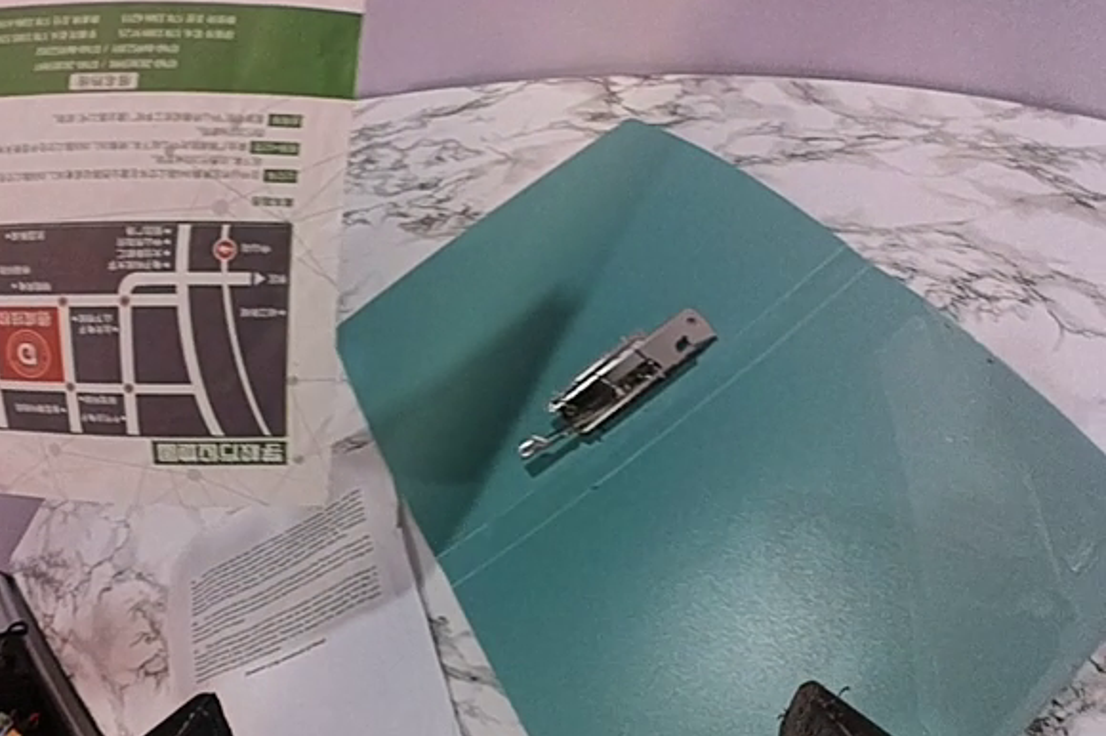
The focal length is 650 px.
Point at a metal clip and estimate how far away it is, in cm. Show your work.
Location: (641, 361)
Opposite edges: (519, 453), (702, 317)
Span in pixels = √((702 − 519)² + (453 − 317)²) = 228 px
Actual span ≈ 13.3 cm
Distance from the camera = focal length × actual span ÷ span in pixels = 650 × 13.3 ÷ 228 = 37.9 cm
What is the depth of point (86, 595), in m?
0.477
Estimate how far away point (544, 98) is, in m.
0.576
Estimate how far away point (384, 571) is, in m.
0.366
